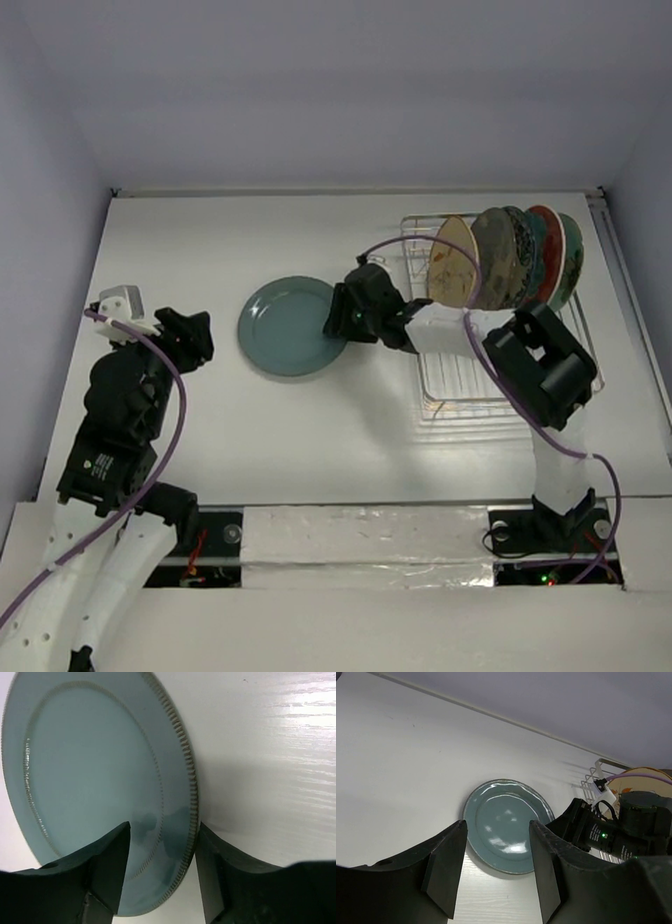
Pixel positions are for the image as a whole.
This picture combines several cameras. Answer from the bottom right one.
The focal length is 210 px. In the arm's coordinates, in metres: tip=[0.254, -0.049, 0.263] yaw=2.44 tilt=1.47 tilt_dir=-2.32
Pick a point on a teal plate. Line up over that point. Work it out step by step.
Teal plate: at (508, 824)
Spot straight below the gripper: (446, 884)
Error right in the image ~ 0.115 m
Error up in the image ~ 0.132 m
Image right, in the arm's axes = (cos(yaw), sin(yaw)) = (cos(2.44), sin(2.44)) = (-0.764, 0.645)
Image up, in the arm's axes = (-sin(yaw), cos(yaw)) = (-0.645, -0.764)
Move = error right * image right + error up * image up = 0.115 * (-0.764, 0.645) + 0.132 * (-0.645, -0.764) = (-0.173, -0.027) m
New position = tip + move = (0.254, -0.049) + (-0.173, -0.027) = (0.081, -0.076) m
Length of the move = sqrt((-0.173)**2 + (-0.027)**2) = 0.175 m
Already lined up (within 0.02 m)? 0.175 >= 0.02, so no
